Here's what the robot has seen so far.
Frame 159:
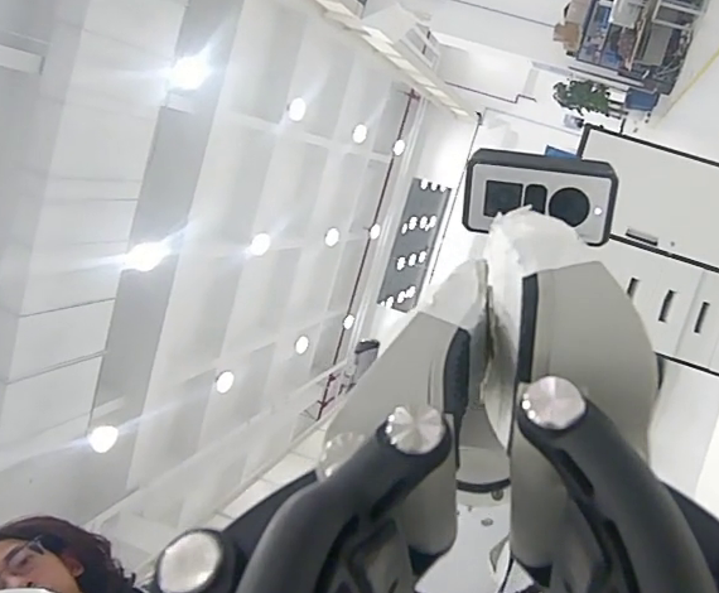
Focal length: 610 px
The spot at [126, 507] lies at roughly 16.4 feet from the camera.
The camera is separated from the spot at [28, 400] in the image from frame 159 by 13.1 feet.
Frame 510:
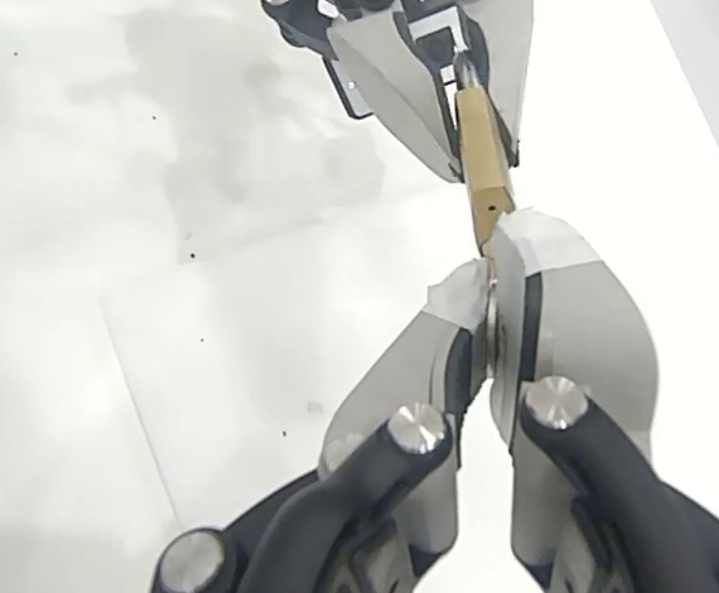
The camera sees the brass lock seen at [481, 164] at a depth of 0.5 feet.
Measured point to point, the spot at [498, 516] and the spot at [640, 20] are 1.4 feet apart.
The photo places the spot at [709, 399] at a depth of 1.3 feet.
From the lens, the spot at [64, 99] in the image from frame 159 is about 11.2 feet away.
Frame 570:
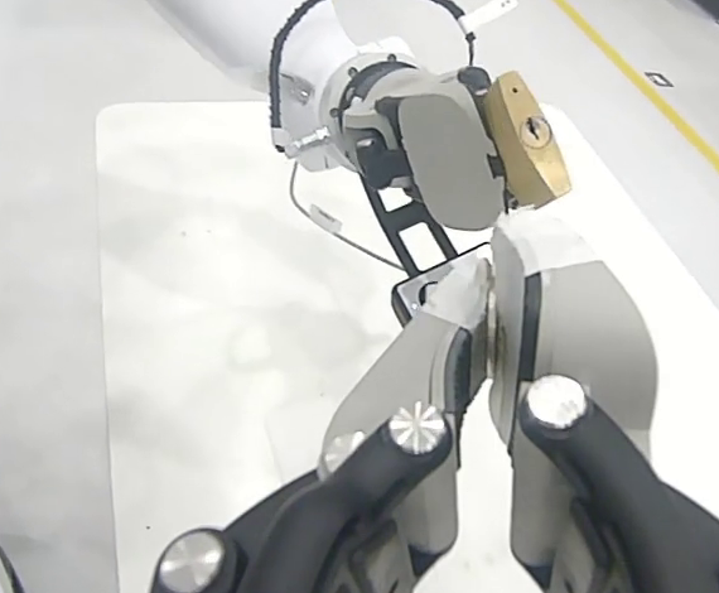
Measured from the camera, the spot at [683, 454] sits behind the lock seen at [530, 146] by 1.0 feet.
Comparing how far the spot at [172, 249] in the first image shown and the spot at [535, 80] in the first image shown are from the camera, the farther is the spot at [535, 80] in the first image shown.
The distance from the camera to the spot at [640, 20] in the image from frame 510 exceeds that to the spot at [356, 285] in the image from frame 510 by 0.5 feet.
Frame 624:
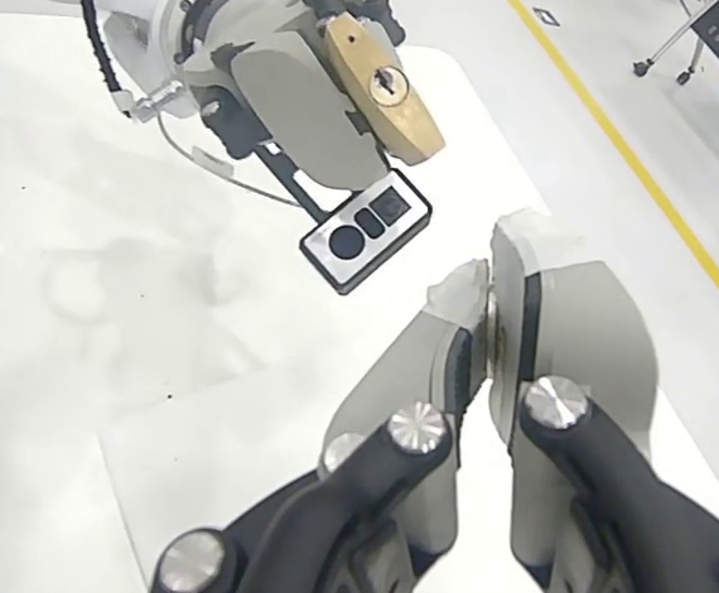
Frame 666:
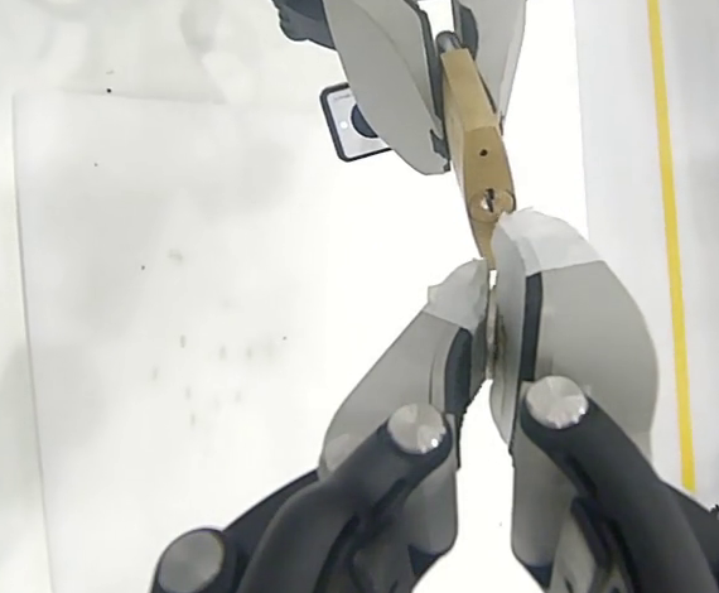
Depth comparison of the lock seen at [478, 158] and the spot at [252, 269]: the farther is the spot at [252, 269].
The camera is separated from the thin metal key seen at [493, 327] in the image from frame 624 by 0.4 feet.
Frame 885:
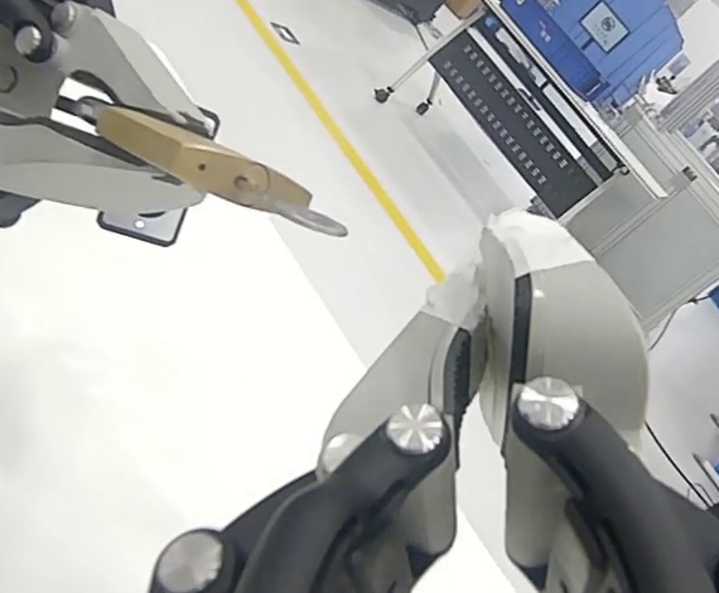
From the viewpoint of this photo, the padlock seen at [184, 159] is 0.5 feet away.
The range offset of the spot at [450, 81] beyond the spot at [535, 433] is 9.6 feet.
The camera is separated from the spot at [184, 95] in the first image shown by 14.2 feet.
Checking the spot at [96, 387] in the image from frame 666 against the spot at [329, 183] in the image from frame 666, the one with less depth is the spot at [96, 387] in the image from frame 666.
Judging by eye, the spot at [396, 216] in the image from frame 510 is 1.2 feet from the camera.
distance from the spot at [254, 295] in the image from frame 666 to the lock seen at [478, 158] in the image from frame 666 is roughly 0.9 feet
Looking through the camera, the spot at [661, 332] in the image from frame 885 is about 12.4 feet away.
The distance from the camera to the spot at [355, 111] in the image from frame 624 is 0.6 feet.
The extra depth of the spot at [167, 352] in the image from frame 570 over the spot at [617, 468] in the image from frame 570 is 1.4 feet.
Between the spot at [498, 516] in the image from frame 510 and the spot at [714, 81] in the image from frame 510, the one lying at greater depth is the spot at [714, 81] in the image from frame 510.
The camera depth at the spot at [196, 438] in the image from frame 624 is 1.4 feet.
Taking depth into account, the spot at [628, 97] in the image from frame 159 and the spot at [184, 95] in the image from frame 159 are 14.2 feet apart.
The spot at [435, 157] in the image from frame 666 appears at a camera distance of 0.5 feet.
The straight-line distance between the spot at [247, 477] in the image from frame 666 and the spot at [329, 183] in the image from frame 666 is 0.7 feet.
